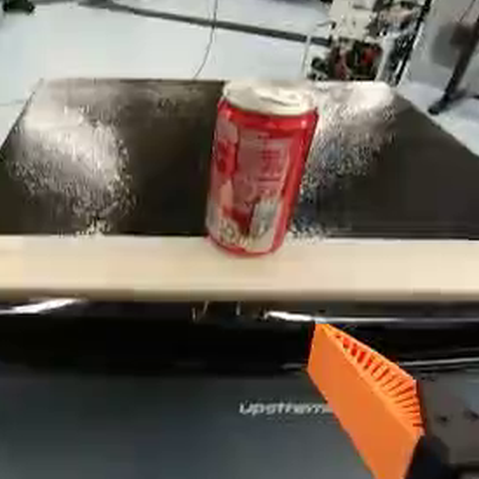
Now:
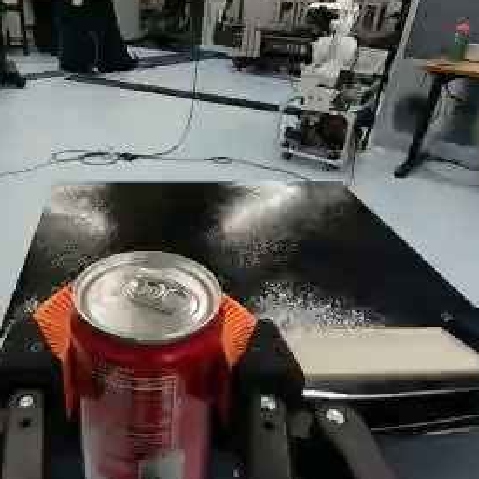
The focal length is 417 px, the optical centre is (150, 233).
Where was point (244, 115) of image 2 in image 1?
[268, 45]
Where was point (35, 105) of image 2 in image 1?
[45, 31]
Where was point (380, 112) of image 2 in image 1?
[418, 43]
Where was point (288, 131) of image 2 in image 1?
[315, 62]
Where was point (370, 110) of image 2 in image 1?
[408, 39]
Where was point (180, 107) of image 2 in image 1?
[199, 35]
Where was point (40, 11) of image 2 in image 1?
out of view
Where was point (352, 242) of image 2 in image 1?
[405, 147]
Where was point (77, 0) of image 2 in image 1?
out of view
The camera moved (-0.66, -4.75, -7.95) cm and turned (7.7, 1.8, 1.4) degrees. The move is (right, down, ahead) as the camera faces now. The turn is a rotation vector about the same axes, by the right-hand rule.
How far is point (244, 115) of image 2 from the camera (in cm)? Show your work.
Same point in image 1: (268, 45)
Lens distortion: small
Without the rotation = (268, 45) rotated by (-7.7, -1.8, -1.4) degrees = (245, 108)
Parallax in y = 108 - 115 = -7 px, too small to triangulate
Estimated depth: about 403.6 cm
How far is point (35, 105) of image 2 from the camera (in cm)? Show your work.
Same point in image 1: (45, 31)
Lens distortion: small
Without the rotation = (45, 31) rotated by (-7.7, -1.8, -1.4) degrees = (33, 98)
Parallax in y = 98 - 105 = -7 px, too small to triangulate
Estimated depth: about 414.3 cm
